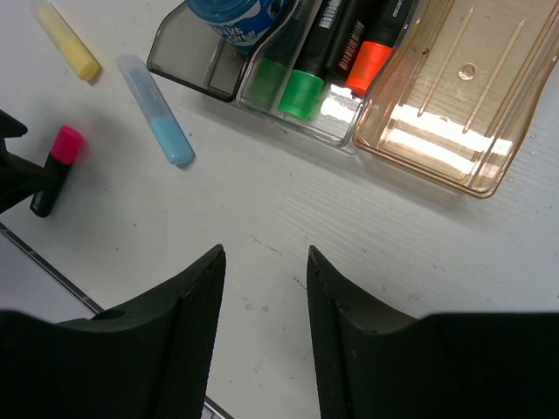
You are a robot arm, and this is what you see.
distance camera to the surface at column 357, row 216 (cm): 26.1
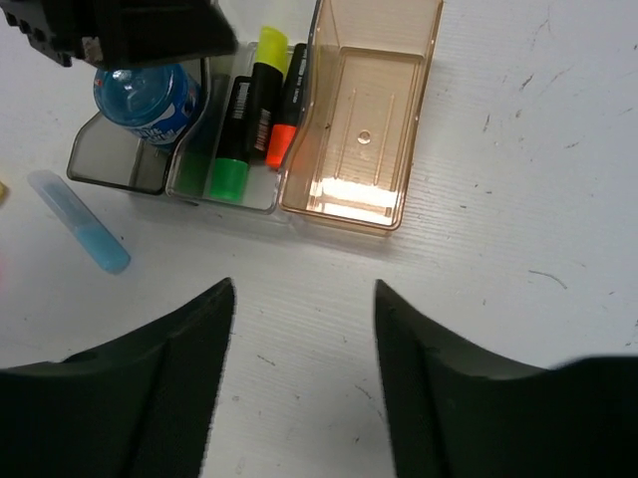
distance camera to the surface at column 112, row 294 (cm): 33.7
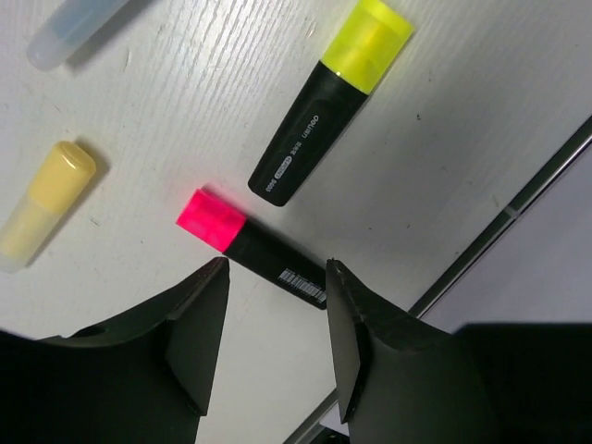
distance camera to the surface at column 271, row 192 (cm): 19.2
